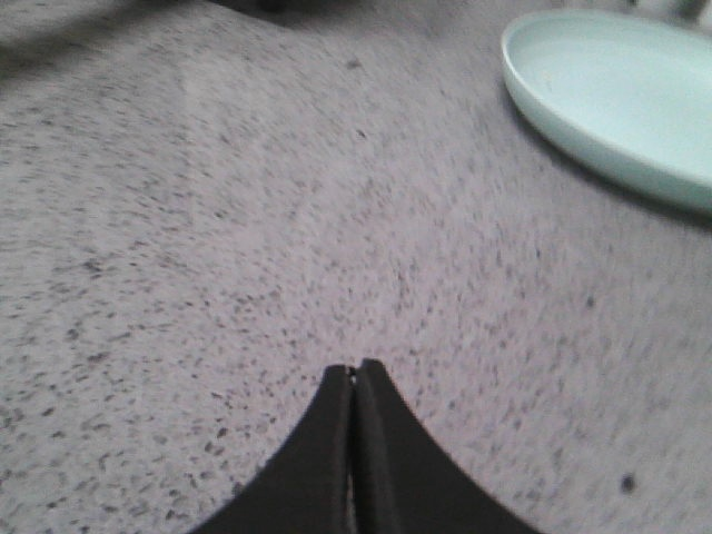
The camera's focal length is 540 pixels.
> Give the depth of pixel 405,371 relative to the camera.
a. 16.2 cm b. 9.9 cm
a
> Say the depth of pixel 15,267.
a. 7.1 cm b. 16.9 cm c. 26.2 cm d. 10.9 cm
b
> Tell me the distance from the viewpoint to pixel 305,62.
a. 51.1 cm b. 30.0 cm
b
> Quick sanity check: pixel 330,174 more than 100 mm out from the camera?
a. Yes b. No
a
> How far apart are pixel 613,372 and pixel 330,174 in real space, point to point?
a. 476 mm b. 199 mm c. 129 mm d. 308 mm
c
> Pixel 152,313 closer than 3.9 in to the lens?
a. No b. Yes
a
